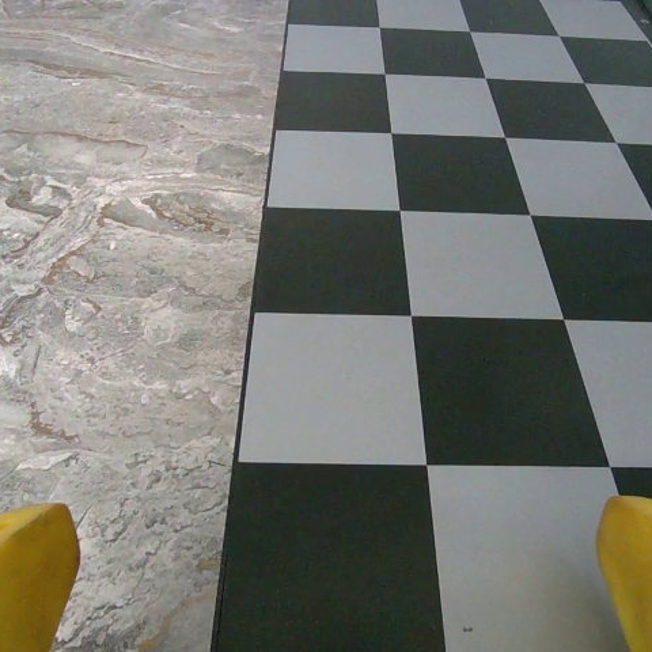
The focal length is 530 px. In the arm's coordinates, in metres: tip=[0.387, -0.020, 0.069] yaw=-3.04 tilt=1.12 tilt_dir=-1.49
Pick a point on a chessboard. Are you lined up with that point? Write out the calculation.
Chessboard: pixel (338, 583)
Going straight down, the gripper lands at: (336, 546)
Gap right in the image ≈ -0.001 m
Gap up in the image ≈ -0.007 m
Image right, in the arm's axes = (cos(yaw), sin(yaw)) = (cos(-3.04), sin(-3.04)) = (-0.995, -0.101)
Image up, in the arm's axes = (-sin(yaw), cos(yaw)) = (0.101, -0.995)
Move = gap right × image right + gap up × image up = -0.001 × (-0.995, -0.101) + (-0.007) × (0.101, -0.995) = (0.000, 0.007) m
New position = tip + move = (0.387, -0.020) + (0.000, 0.007) = (0.387, -0.013) m
Length of the move = √(0.000² + 0.007²) = 0.007 m
Lined up (within 0.02 m)? 0.007 < 0.02, so yes
